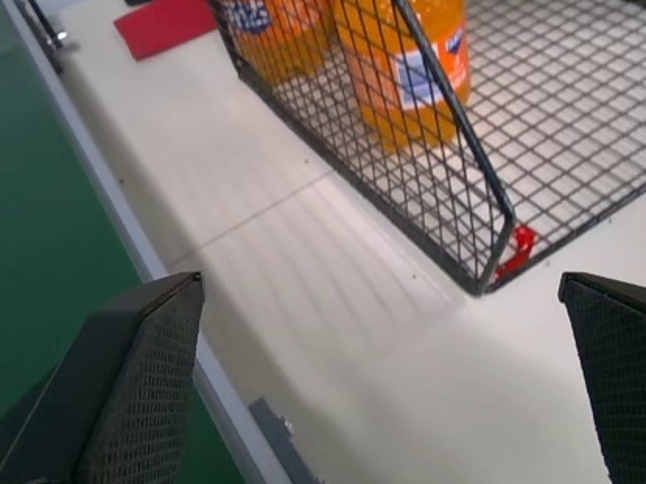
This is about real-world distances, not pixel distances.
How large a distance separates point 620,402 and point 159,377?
64mm

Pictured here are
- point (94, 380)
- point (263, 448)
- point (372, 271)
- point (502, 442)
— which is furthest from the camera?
point (372, 271)

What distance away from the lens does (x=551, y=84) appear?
1.139 ft

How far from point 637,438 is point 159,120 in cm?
38.8

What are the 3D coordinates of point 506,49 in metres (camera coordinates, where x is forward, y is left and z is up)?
(0.380, -0.115, 0.121)

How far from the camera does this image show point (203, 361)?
0.186 m

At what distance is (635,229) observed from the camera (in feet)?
0.880

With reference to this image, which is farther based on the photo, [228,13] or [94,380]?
[228,13]

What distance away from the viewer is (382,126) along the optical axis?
33.0 cm

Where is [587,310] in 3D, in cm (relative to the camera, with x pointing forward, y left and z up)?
(9.8, -4.2, -1.1)

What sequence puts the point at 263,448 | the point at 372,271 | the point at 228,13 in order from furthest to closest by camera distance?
the point at 228,13 > the point at 372,271 > the point at 263,448

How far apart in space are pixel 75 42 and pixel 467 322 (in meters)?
0.443

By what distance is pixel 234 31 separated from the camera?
39.3 cm

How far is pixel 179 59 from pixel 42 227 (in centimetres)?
26.2

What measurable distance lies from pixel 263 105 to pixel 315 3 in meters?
0.080

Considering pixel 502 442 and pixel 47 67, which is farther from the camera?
pixel 47 67

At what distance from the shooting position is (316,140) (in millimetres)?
358

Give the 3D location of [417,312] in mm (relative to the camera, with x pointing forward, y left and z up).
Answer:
(268, -42, -31)

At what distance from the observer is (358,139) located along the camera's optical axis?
13.96 inches

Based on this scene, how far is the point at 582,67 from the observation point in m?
0.351

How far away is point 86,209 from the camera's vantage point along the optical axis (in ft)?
0.805

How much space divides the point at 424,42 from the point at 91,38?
43.0cm
